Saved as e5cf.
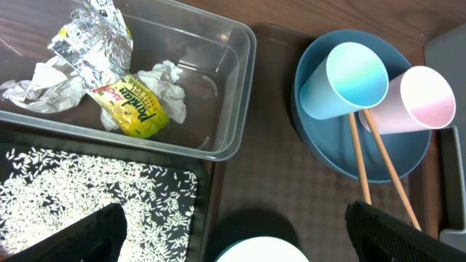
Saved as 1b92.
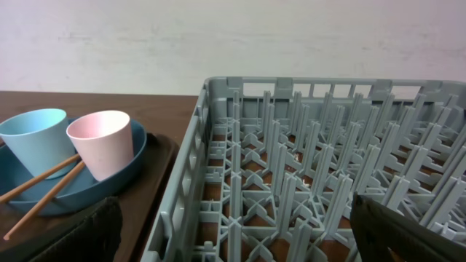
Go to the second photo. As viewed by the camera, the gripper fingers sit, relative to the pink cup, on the right.
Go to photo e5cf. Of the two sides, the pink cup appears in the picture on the right.
